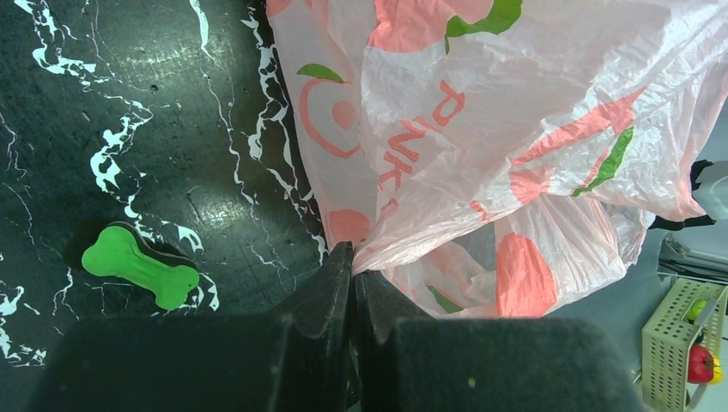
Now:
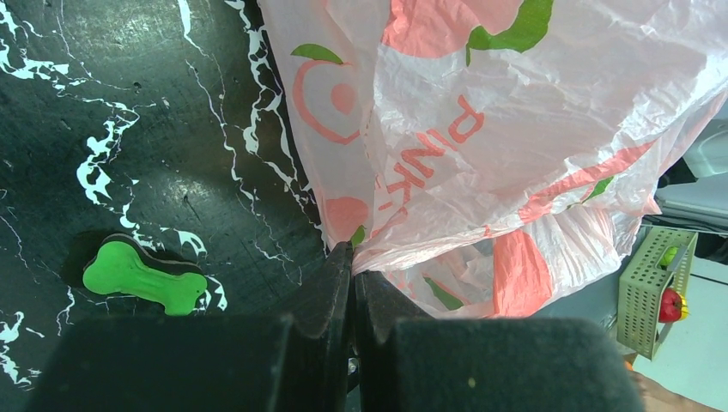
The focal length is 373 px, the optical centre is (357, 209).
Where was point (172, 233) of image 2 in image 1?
[172, 228]
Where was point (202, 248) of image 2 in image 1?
[199, 245]
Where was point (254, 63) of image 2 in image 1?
[263, 76]
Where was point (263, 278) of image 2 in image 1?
[257, 283]
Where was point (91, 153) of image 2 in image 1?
[106, 144]
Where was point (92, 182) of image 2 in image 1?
[103, 171]
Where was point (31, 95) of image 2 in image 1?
[59, 88]
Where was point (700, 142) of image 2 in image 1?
[713, 182]
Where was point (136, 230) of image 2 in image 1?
[138, 220]
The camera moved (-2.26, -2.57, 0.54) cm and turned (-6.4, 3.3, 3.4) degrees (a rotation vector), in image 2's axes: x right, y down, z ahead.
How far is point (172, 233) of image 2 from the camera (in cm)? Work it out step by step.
Same point in image 1: (172, 228)
Lens distortion: small
With the camera's turn undone = (172, 228) rotated by (6.4, -3.3, -3.4) degrees = (145, 198)
Disparity in y = 198 - 233 = -35 px
Pixels from centre = 198 - 209 = -11 px
Depth = (focal length × move down - pixels from centre × move ahead) / disparity = (373 × (-2.57) - (-11) × 0.54) / (-35) = (-958.61 - (-5.94)) / (-35) = -952.67 / (-35) = 27.2 cm
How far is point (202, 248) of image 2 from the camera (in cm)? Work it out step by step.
Same point in image 1: (199, 245)
Lens distortion: small
With the camera's turn undone = (199, 245) rotated by (6.4, -3.3, -3.4) degrees = (175, 214)
Disparity in y = 214 - 248 = -34 px
Pixels from centre = 214 - 209 = 5 px
Depth = (focal length × move down - pixels from centre × move ahead) / disparity = (373 × (-2.57) - 5 × 0.54) / (-34) = (-958.61 - 2.7) / (-34) = -961.31 / (-34) = 28.3 cm
